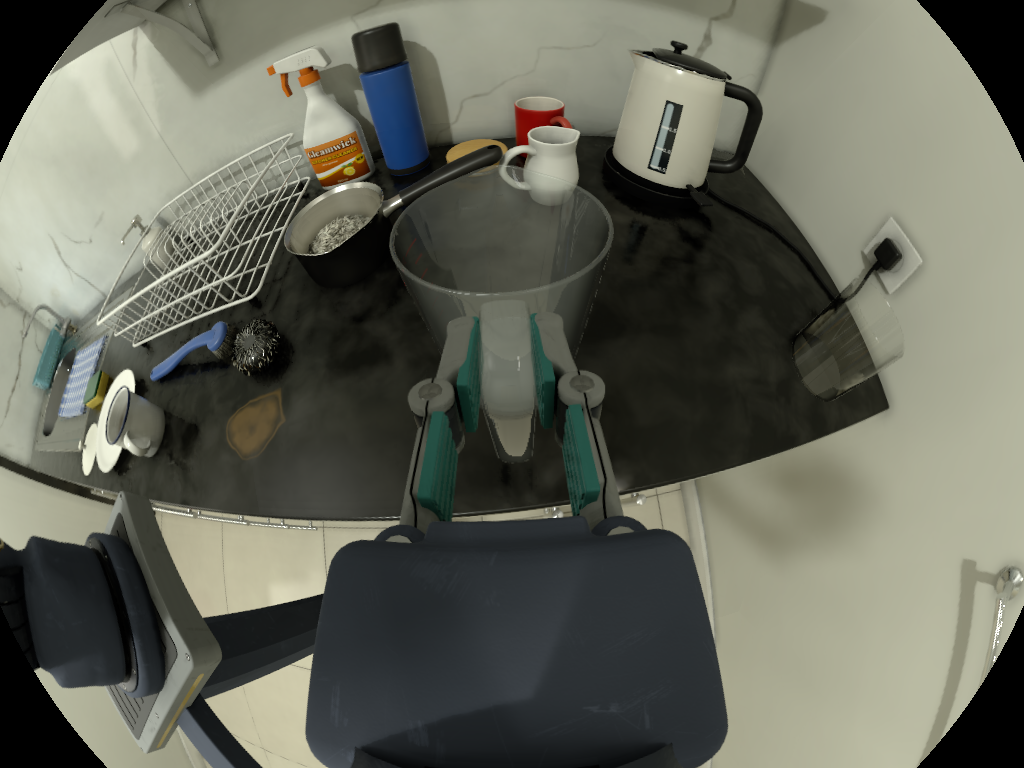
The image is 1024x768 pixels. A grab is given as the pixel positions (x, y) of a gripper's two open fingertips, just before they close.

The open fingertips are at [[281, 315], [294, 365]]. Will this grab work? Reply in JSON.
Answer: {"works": false, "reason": "slips"}

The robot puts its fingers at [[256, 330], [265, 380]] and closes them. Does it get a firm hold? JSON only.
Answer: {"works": true}

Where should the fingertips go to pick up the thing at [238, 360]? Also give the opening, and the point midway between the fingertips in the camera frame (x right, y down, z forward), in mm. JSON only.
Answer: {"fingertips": [[242, 382], [282, 323]], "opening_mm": 90, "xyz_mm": [-306, -39, 332]}

